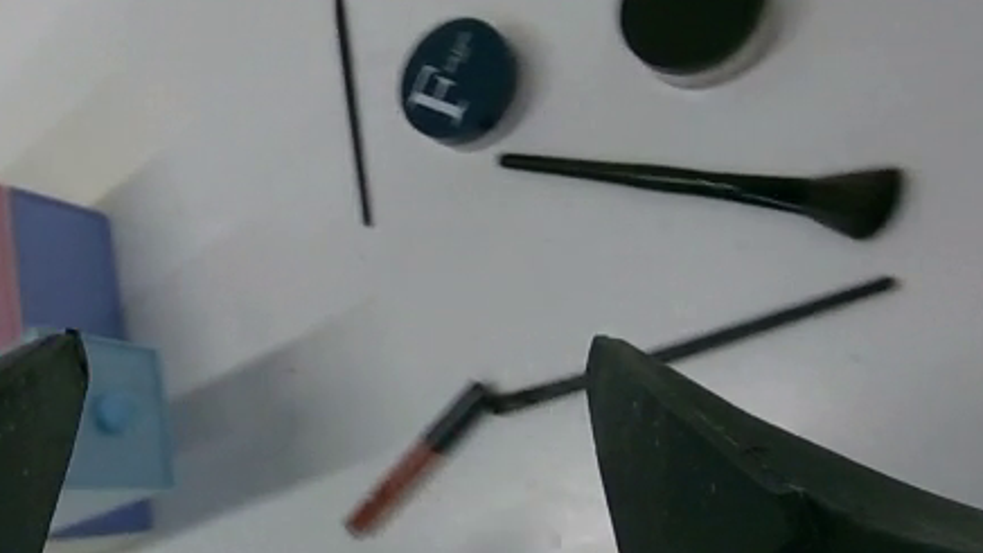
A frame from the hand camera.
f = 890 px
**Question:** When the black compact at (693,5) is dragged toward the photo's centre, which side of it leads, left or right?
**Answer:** left

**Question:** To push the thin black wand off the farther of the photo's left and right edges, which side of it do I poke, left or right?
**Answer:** right

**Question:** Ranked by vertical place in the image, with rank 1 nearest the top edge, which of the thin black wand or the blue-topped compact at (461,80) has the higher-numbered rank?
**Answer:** the thin black wand

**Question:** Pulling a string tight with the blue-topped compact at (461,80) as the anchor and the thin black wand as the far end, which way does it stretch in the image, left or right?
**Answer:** right

